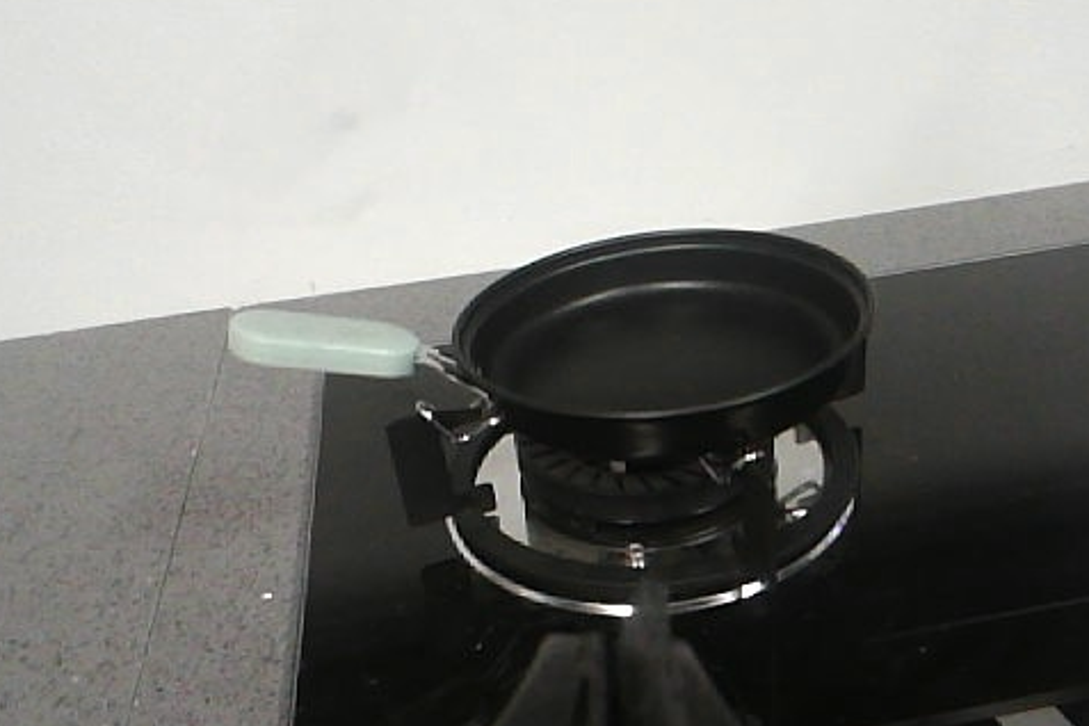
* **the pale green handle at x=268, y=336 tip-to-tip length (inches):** 2.5
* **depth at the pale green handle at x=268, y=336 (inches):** 15.1
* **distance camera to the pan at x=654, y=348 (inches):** 18.6
